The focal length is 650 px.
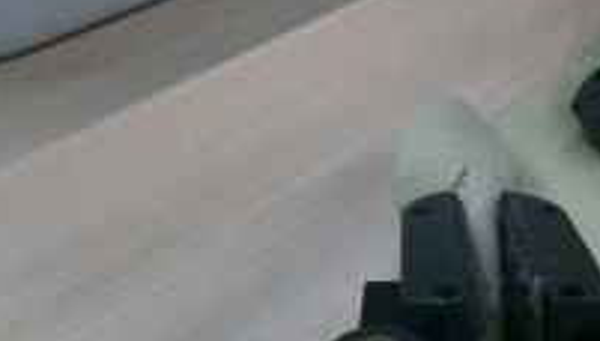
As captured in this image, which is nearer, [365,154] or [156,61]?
[365,154]

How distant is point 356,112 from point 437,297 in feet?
0.413

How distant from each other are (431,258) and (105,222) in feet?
0.372

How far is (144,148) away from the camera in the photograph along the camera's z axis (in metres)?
0.188

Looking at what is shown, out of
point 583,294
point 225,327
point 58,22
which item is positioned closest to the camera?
point 583,294

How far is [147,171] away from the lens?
0.183m

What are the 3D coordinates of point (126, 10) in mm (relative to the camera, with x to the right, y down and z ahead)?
(-52, -49, 218)

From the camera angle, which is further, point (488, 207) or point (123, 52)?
point (123, 52)

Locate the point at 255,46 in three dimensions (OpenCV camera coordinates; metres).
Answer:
(-0.013, -0.038, 0.211)

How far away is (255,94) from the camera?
199 mm

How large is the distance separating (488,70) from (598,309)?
14.8 cm

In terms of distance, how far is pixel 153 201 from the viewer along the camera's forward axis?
177mm

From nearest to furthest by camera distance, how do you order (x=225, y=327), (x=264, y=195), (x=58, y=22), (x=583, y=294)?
(x=583, y=294) < (x=225, y=327) < (x=264, y=195) < (x=58, y=22)

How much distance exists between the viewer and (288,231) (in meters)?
0.171

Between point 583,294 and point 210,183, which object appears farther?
point 210,183

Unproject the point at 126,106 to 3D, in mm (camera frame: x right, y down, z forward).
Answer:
(-47, -18, 196)

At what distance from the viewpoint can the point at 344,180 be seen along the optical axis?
18.0cm

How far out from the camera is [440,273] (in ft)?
0.253

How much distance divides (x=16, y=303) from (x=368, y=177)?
0.090 metres

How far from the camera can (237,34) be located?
0.700ft

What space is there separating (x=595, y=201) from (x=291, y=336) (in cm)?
9.4

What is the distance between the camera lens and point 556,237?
8.2 cm

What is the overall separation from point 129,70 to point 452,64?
98 millimetres
